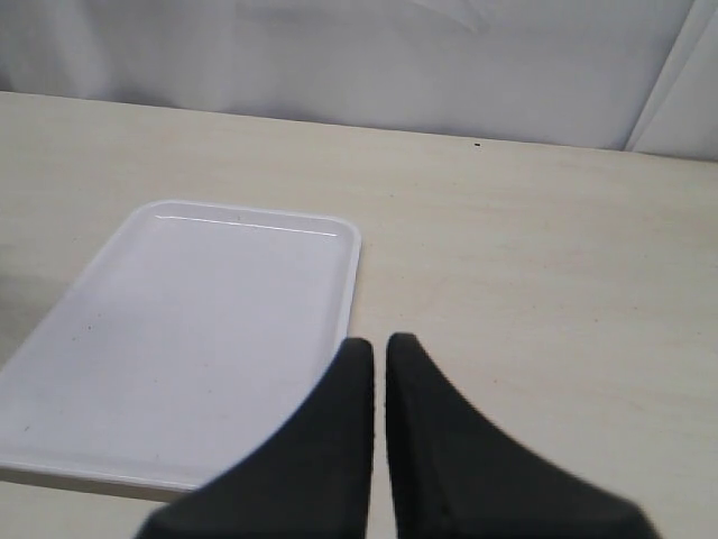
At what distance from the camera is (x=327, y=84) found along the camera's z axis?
676 mm

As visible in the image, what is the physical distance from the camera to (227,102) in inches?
27.78

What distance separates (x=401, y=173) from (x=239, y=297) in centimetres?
25.5

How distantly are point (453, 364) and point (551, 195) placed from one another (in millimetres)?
280

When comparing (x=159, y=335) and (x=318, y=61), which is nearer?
(x=159, y=335)

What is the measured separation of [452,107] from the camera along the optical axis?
0.669 metres

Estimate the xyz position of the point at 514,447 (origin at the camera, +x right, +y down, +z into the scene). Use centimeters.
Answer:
(2.0, 2.6, 7.2)

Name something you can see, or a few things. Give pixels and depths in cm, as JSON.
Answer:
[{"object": "tray", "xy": [192, 326], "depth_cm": 38.5}]

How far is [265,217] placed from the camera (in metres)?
0.498

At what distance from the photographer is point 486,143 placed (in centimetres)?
67.8

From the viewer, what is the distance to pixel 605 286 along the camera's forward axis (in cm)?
45.8

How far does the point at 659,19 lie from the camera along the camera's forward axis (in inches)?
22.85

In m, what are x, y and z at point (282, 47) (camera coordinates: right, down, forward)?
(-0.089, -0.233, 0.654)

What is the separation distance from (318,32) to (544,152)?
30.2 cm

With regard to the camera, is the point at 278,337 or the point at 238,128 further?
the point at 238,128

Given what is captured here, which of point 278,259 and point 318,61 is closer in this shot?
point 278,259

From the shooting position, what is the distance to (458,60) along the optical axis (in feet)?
2.084

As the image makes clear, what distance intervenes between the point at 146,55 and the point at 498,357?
1.821 feet
